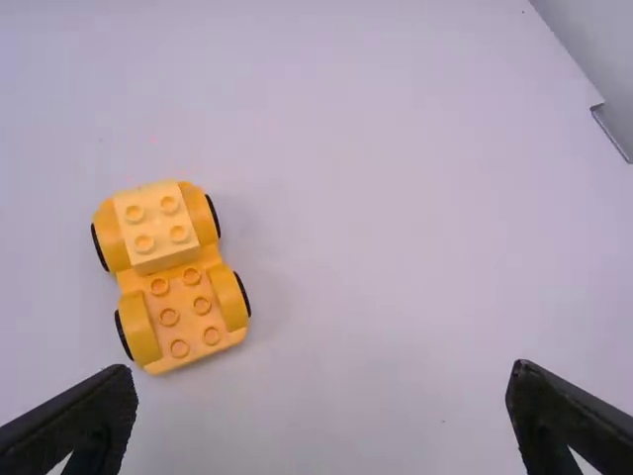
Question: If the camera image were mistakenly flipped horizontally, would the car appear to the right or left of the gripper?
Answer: right

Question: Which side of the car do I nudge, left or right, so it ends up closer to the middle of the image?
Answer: left

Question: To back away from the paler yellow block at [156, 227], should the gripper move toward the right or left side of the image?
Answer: right

